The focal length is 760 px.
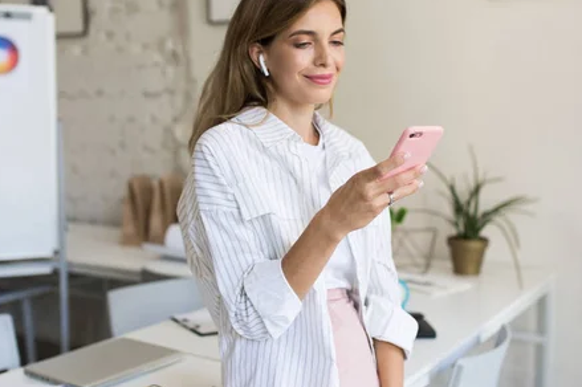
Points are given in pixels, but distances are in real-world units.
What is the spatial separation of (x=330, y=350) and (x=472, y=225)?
1.45 m

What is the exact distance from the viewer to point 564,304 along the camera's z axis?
256 cm

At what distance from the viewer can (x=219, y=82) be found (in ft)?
4.55

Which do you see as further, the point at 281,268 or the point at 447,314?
the point at 447,314

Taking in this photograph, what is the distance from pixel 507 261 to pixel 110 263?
1411 millimetres

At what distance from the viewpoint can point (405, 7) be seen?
2.71 meters

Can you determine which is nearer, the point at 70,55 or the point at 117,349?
the point at 117,349

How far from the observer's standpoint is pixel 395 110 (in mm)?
2770

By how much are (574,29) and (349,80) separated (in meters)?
0.79

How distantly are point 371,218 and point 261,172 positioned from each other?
0.71 ft

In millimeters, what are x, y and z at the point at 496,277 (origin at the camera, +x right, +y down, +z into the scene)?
(662, 272, 2500)

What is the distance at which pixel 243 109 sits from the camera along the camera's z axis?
1369mm

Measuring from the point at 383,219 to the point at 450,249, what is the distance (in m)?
1.29

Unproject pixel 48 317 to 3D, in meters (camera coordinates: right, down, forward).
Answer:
(-1.26, 0.64, 3.90)

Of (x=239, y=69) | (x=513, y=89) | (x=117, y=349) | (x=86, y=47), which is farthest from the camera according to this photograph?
(x=86, y=47)

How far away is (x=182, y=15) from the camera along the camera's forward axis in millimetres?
3305

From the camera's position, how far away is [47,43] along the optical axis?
2.71m

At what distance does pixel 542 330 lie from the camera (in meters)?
2.56

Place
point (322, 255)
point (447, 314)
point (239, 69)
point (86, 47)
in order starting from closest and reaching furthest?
point (322, 255), point (239, 69), point (447, 314), point (86, 47)

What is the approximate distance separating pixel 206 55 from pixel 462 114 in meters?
1.12

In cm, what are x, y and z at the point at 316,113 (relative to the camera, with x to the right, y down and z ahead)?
(5, -15, 147)

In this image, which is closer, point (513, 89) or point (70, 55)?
point (513, 89)

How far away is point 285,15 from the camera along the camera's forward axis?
1.29 m
